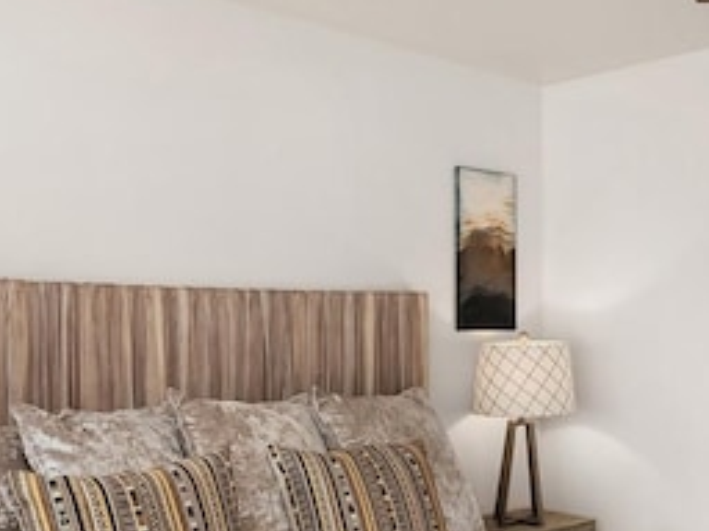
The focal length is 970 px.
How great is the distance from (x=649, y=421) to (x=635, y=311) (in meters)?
0.43

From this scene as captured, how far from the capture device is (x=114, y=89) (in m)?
3.03

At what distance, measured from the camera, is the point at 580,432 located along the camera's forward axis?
3.80 metres

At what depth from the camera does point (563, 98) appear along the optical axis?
158 inches

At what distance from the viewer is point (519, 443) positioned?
12.8ft

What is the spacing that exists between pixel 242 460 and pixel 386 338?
1085 mm

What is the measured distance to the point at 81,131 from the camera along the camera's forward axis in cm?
296

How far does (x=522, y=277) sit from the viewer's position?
3962 millimetres

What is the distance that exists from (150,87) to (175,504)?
1.37 m

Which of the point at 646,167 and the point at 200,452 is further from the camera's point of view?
the point at 646,167

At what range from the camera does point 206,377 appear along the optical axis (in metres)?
3.04

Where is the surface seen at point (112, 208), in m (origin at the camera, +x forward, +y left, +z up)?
(2.99, 0.67, 0.15)

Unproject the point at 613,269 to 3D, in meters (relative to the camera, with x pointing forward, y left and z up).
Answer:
(3.72, -1.01, -0.01)

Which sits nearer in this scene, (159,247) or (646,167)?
(159,247)

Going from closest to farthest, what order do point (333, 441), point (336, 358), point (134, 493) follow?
point (134, 493)
point (333, 441)
point (336, 358)

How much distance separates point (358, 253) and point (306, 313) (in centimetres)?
35

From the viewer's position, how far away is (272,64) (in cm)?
334

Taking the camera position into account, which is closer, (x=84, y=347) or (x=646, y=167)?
(x=84, y=347)

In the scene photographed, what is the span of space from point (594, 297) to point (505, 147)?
0.71 m

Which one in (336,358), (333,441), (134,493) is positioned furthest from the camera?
(336,358)

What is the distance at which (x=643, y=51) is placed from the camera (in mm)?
3479

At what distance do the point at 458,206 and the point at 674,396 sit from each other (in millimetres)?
1110

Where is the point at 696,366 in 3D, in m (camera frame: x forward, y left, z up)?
(3.36, -1.24, -0.36)
